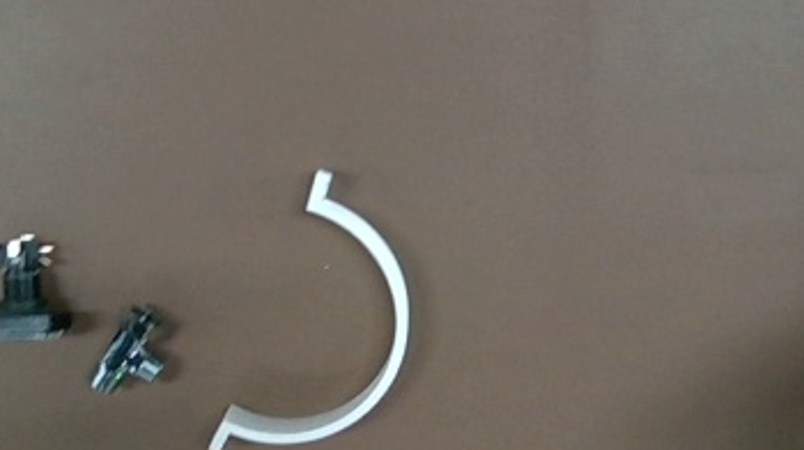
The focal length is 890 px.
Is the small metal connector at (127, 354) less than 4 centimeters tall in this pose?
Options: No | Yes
Yes
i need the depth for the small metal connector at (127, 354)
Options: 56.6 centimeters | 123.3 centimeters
56.6 centimeters
